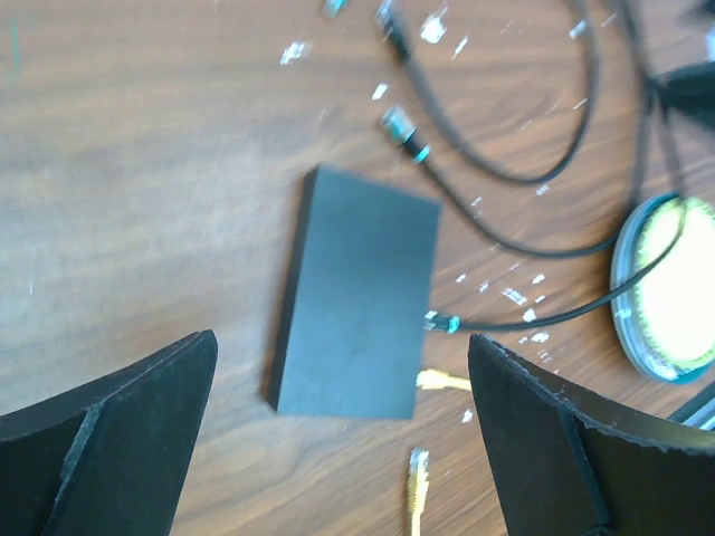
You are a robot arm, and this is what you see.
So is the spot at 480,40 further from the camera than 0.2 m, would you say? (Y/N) Y
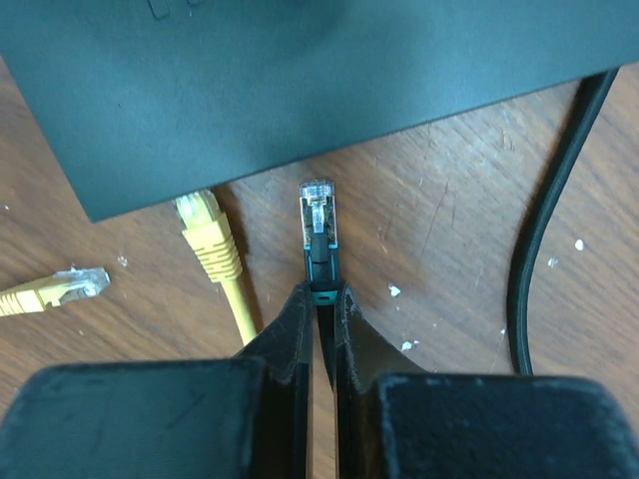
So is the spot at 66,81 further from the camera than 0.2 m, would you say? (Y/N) N
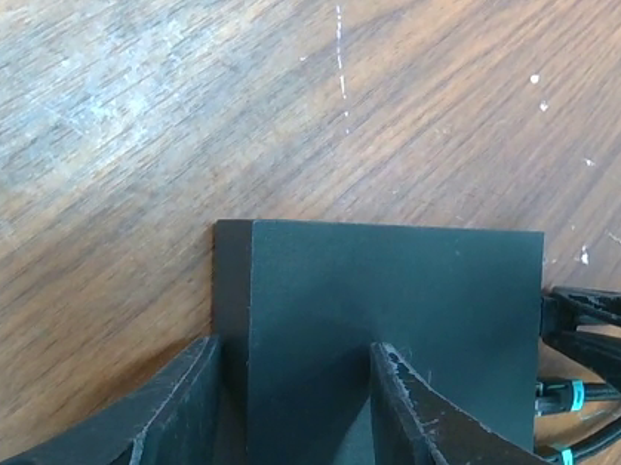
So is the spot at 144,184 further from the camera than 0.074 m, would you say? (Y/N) Y
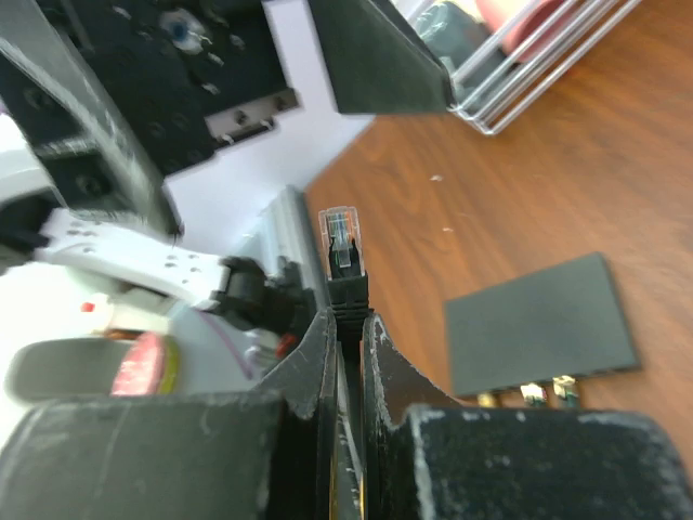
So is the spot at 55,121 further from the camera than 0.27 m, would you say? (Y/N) N
